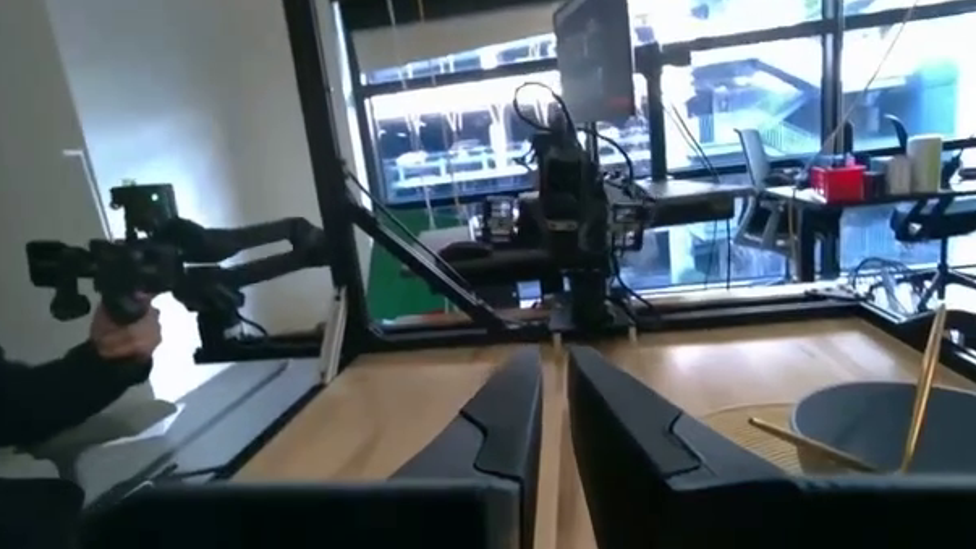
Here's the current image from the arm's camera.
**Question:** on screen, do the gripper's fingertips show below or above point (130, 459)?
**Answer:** The gripper's fingertips appear above point (130, 459) in the frame.

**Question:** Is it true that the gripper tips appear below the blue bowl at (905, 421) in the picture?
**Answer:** No.

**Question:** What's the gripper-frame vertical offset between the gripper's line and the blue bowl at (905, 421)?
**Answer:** 6.9 in down relative to the gripper axis.

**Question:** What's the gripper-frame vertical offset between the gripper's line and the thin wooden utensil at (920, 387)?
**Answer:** 6.0 in down relative to the gripper axis.

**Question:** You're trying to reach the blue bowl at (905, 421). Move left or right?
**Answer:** For the blue bowl at (905, 421), it's right.

